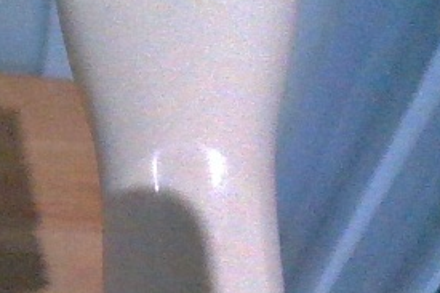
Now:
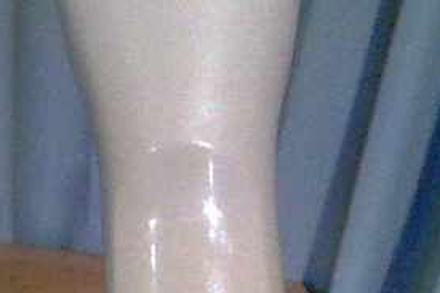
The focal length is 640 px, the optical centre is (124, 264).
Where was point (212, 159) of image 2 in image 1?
moved
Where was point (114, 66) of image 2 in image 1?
moved
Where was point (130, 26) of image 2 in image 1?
moved
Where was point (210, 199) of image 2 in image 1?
moved
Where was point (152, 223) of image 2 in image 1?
moved
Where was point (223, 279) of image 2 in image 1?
moved
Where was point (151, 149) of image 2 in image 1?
moved
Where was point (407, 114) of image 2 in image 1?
out of view
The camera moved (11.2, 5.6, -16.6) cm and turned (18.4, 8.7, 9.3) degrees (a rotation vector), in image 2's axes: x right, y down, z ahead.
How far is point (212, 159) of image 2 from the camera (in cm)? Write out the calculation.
Same point in image 1: it moved, so can't triangulate
Estimated depth ≈ 7.8 cm
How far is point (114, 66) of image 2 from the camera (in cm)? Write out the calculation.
Same point in image 1: it moved, so can't triangulate
Estimated depth ≈ 8.5 cm
